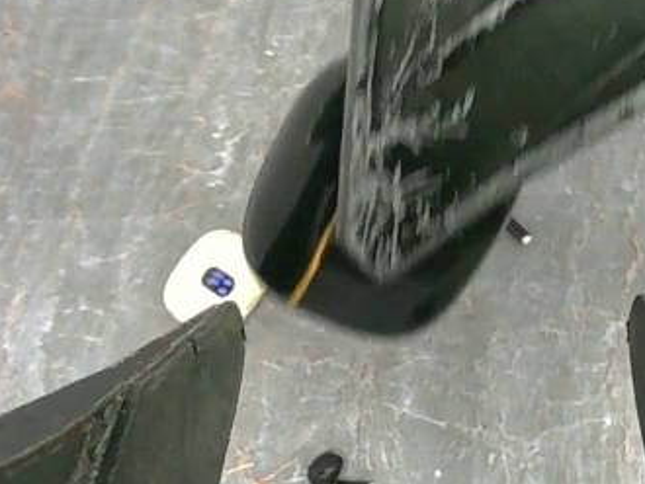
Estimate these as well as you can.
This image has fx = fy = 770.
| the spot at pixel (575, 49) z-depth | 10.7 cm |
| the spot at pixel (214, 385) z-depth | 13.4 cm |
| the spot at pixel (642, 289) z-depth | 35.8 cm |
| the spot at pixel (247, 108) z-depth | 46.3 cm |
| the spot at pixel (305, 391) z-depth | 39.1 cm |
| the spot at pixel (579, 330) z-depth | 36.0 cm |
